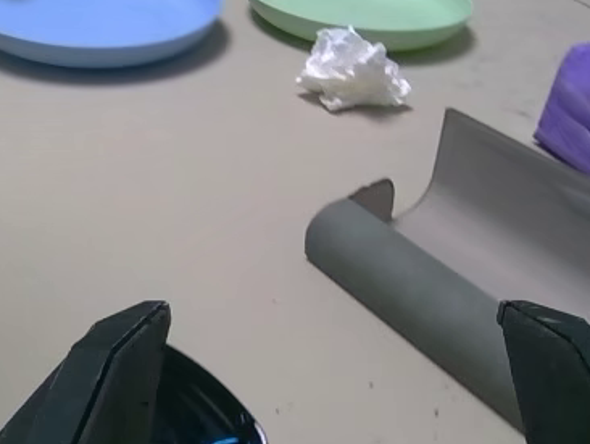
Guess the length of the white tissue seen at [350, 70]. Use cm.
6 centimeters
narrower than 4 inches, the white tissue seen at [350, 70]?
yep
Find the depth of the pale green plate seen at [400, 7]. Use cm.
55 centimeters
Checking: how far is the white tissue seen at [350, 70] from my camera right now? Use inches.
15 inches
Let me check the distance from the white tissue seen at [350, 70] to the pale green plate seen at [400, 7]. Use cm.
21 centimeters
